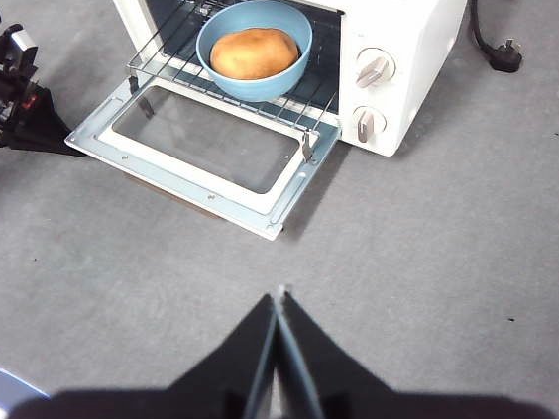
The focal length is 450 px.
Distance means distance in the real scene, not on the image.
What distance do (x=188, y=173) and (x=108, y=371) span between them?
0.222m

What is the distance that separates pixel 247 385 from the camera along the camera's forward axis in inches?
3.15

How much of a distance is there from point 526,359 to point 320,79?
1.200ft

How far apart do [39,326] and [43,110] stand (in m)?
0.257

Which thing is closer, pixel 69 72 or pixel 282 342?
pixel 282 342

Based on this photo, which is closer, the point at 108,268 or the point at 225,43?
the point at 225,43

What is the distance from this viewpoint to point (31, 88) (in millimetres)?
524

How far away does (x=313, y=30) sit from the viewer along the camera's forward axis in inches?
19.18

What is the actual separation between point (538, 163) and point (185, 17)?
463mm

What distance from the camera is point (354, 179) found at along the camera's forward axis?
0.536m

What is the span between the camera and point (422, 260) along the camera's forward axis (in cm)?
47.9

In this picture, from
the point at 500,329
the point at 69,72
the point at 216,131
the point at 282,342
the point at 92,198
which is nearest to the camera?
the point at 282,342

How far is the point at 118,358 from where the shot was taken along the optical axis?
0.453 meters

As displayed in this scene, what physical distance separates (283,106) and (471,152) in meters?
0.232

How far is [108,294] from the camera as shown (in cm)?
48.7

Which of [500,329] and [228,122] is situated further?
[228,122]

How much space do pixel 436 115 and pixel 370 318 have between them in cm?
28.2

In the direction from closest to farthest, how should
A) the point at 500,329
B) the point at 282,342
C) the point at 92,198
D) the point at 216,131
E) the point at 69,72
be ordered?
the point at 282,342, the point at 500,329, the point at 92,198, the point at 216,131, the point at 69,72

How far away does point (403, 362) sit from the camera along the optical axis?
16.90 inches

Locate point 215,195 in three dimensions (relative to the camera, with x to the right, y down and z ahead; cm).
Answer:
(-6.9, -1.5, 48.4)

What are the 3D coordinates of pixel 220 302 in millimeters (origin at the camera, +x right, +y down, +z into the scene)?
(-63, 99, 474)

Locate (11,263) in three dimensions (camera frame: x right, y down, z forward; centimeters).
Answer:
(-30.7, 6.3, 51.5)

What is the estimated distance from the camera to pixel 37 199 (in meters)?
0.557
